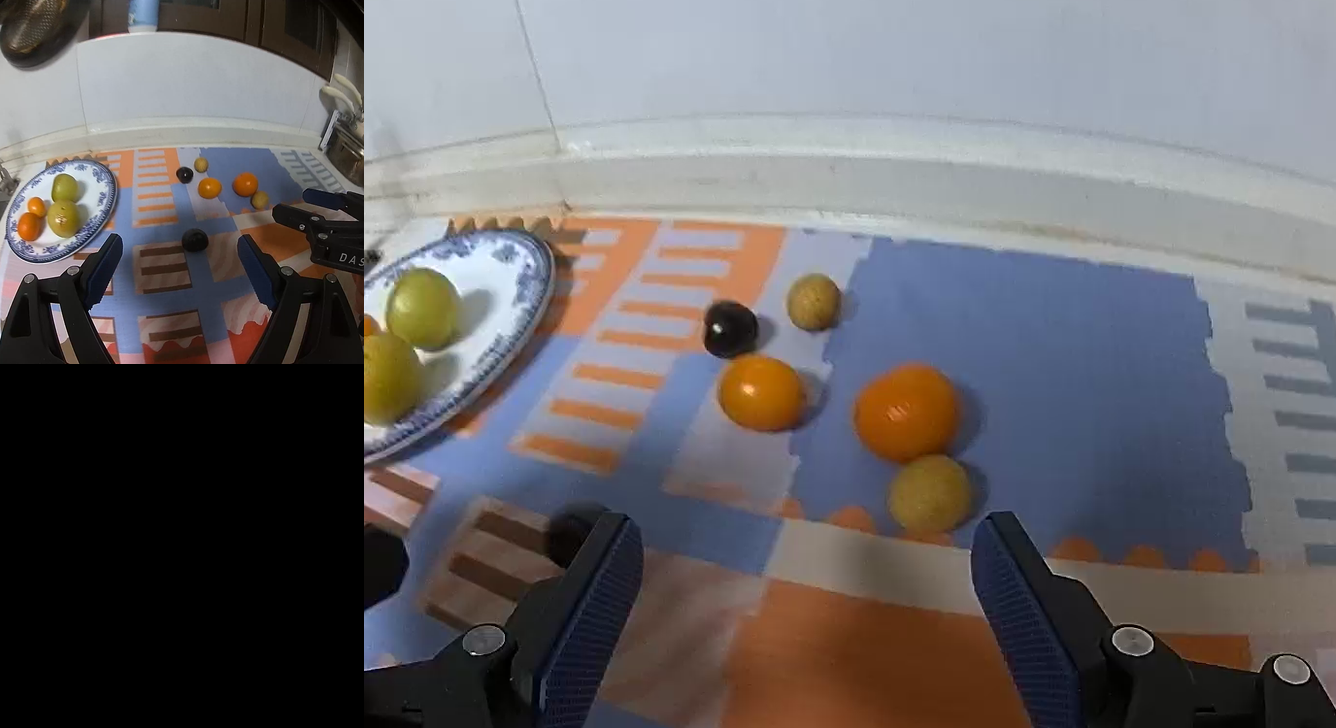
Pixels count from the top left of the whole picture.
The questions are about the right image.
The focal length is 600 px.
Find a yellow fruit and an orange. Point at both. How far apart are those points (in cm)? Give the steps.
Yellow fruit: at (930, 493), depth ≈ 19.5 cm
Orange: at (905, 411), depth ≈ 21.1 cm
Gap across the image ≈ 2.7 cm
Depth gap = 21.1 − 19.5 = 1.6 cm
Straight-line distance = √(gap across the image² + depth gap²) = √(2.7² + 1.6²) = 3.1 cm
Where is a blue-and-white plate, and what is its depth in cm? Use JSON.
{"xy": [517, 293], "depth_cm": 33.5}
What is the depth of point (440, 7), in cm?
33.4
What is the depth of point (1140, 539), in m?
0.19
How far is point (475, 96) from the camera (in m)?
0.39
